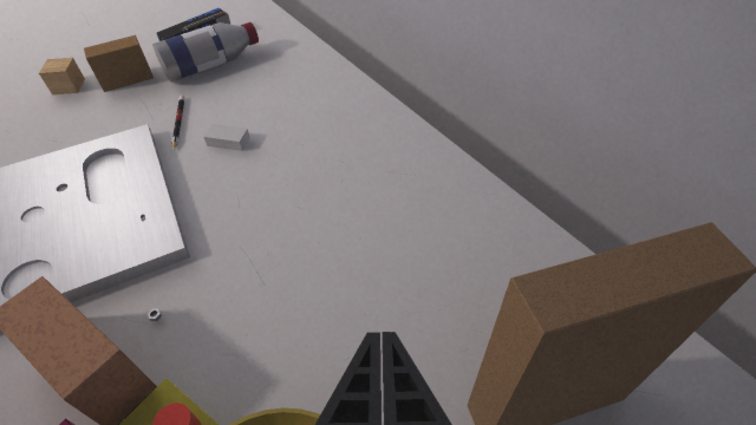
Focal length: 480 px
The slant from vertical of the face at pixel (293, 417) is 22 degrees.
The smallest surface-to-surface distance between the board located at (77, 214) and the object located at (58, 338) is 23 mm.
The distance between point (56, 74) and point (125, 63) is 89 mm.
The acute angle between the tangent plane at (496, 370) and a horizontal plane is 90 degrees.
